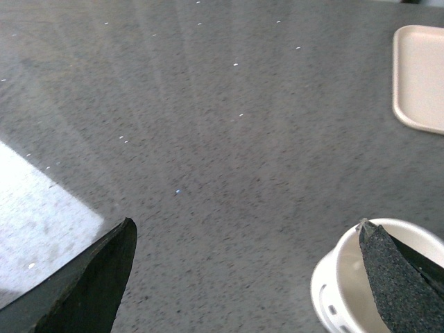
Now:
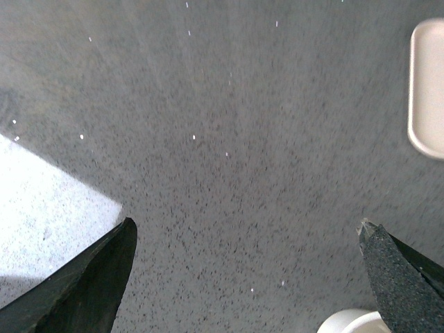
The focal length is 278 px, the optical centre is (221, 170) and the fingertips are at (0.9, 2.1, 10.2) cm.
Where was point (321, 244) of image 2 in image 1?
[318, 196]
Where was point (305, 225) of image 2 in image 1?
[304, 180]
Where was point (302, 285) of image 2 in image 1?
[302, 230]
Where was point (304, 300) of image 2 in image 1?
[303, 242]
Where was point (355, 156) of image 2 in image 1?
[348, 126]
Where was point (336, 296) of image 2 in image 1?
[333, 240]
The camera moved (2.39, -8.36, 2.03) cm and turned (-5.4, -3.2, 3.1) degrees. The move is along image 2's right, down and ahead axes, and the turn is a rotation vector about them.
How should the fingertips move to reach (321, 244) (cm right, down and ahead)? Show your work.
In image 1: (318, 196)
Lens distortion: small
Corrected for the turn = (318, 196) rotated by (5.4, 3.2, -3.1) degrees = (336, 164)
Disparity in y = 164 − 244 = -80 px
Pixels from centre = 164 − 170 = -6 px
Depth = (focal length × move down − pixels from centre × move ahead) ÷ disparity = (278 × (-8.36) − (-6) × 2.03) ÷ (-80) = (-2324.08 − (-12.18)) ÷ (-80) = -2311.9 ÷ (-80) = 28.9 cm
Right of the camera = (x − centre x) × depth ÷ focal length = (321 − 221) × 28.9 ÷ 278 = 10.4 cm
Down from the camera = (y − centre y) × depth ÷ focal length = (244 − 170) × 28.9 ÷ 278 = 7.7 cm
Offset = (right, down, depth) − fingertips = (10.4, 7.7, 28.9) − (0.9, 2.1, 10.2) = (9.5, 5.6, 18.7) cm
Between the fingers? no
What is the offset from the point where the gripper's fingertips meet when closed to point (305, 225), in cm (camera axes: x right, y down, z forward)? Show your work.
In image 1: (304, 180)
Lens distortion: small
Corrected for the turn = (304, 180) rotated by (5.4, 3.2, -3.1) degrees = (321, 149)
Disparity in y = 149 − 225 = -76 px
Pixels from centre = 149 − 170 = -21 px
Depth = (focal length × move down − pixels from centre × move ahead) ÷ disparity = (278 × (-8.36) − (-21) × 2.03) ÷ (-76) = (-2324.08 − (-42.63)) ÷ (-76) = -2281.45 ÷ (-76) = 30.0 cm
Right of the camera = (x − centre x) × depth ÷ focal length = (305 − 221) × 30.0 ÷ 278 = 9.1 cm
Down from the camera = (y − centre y) × depth ÷ focal length = (225 − 170) × 30.0 ÷ 278 = 5.9 cm
Offset = (right, down, depth) − fingertips = (9.1, 5.9, 30.0) − (0.9, 2.1, 10.2) = (8.2, 3.8, 19.8) cm
Between the fingers? no
